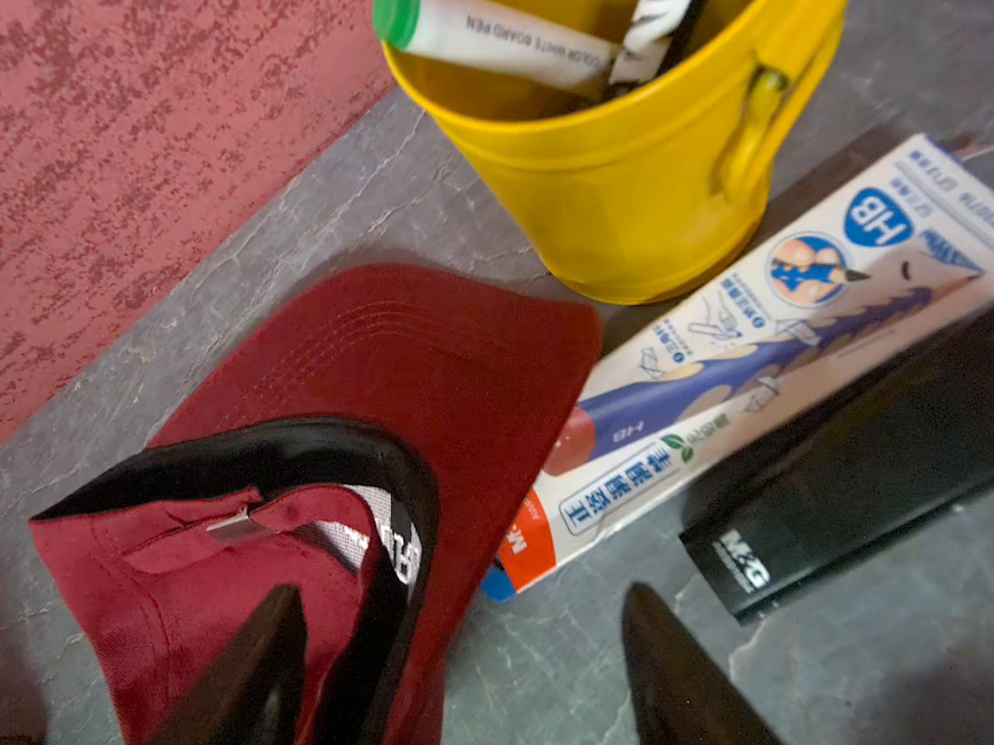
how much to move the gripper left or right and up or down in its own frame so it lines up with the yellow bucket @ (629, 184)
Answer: 3.9 centimetres right and 6.1 centimetres up
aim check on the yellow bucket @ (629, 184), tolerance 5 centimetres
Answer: no
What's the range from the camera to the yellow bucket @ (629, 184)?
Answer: 12.2 centimetres
